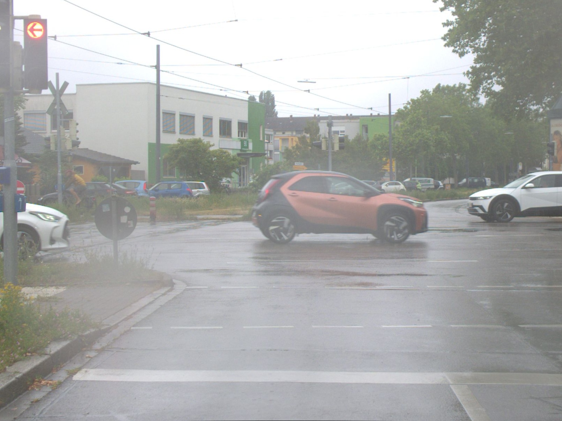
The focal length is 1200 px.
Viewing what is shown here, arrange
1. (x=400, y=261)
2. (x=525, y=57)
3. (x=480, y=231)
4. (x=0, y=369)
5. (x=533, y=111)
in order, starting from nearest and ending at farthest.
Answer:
(x=0, y=369)
(x=400, y=261)
(x=480, y=231)
(x=525, y=57)
(x=533, y=111)

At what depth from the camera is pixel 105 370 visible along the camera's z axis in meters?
9.16

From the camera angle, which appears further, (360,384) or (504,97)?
(504,97)

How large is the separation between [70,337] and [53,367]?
1098 millimetres

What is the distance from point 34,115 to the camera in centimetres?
900

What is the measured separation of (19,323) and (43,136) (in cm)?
147

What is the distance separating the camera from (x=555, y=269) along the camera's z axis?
765 inches

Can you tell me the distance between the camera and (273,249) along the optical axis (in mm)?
23624

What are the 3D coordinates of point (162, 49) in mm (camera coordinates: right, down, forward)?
(-890, -1201, 9009)

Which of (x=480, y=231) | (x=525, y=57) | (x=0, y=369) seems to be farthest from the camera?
(x=525, y=57)

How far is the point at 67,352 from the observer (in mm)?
9090

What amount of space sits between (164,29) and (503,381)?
3.66 m

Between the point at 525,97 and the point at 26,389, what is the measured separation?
54.9 meters

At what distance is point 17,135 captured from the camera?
8.96m

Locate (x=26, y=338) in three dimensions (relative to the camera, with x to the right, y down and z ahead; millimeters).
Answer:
(-1993, 998, 9453)

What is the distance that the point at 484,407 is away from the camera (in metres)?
8.04

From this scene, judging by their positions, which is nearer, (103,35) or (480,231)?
(103,35)

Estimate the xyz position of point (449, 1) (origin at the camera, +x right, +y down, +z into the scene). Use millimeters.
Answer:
(8420, -10374, 60178)

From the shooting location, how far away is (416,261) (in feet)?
68.5

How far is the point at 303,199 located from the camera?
25220mm

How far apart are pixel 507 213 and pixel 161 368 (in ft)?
96.3

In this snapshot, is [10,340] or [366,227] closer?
[10,340]

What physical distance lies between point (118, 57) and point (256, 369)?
2.63 meters
